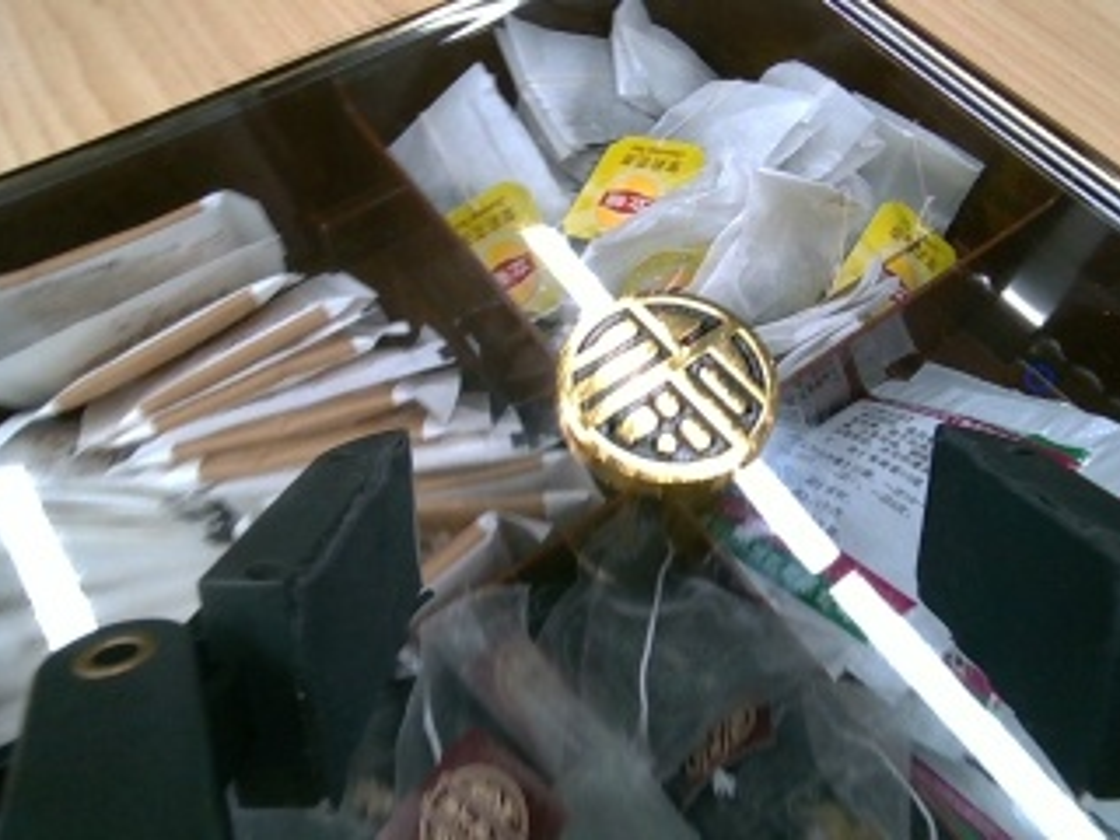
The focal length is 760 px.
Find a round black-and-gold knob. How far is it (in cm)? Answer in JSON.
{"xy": [663, 362], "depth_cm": 11.3}
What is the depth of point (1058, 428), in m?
0.155
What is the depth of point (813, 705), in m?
0.117
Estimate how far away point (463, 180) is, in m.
0.189
